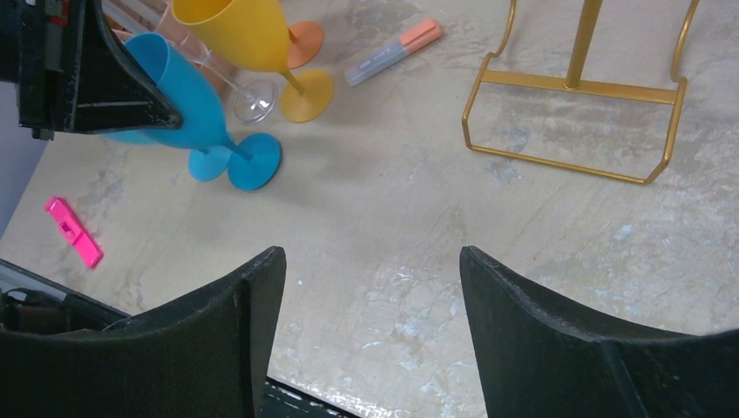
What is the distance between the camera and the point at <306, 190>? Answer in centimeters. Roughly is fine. around 42 centimeters
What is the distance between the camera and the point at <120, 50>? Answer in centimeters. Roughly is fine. around 25 centimeters
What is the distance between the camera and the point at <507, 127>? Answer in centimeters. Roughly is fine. around 36 centimeters
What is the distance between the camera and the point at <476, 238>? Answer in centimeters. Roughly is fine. around 34 centimeters
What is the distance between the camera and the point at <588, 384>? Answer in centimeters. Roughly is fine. around 6 centimeters
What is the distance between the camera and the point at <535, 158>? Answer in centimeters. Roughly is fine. around 34 centimeters
